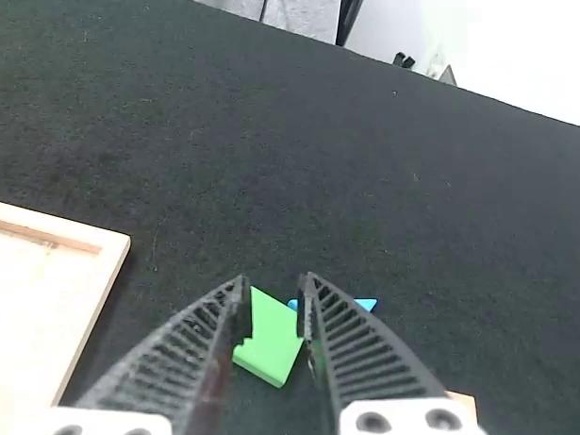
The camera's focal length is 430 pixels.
How far from the camera would you say the spot at (405,34) is in meters?
1.02 m

How far from the camera would you say the spot at (215,23) is in meters?
0.38 m

How far from the camera would you say the spot at (54,348) is in meters?
0.18 m

How far from the camera would you say the spot at (158,425) is in meters?
0.07 m

